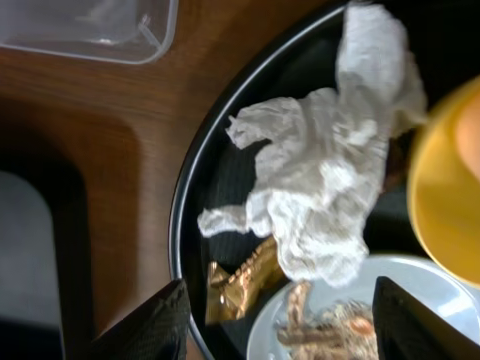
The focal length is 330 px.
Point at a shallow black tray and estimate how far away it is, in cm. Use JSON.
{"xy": [468, 33], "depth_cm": 17.3}
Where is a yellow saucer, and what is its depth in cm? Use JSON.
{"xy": [475, 239], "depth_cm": 18.9}
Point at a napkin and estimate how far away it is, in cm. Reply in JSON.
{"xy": [330, 129], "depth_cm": 16.7}
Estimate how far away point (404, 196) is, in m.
0.208
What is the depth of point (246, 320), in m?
0.252
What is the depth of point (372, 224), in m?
0.216
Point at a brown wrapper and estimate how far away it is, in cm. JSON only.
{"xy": [233, 290], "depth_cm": 22.3}
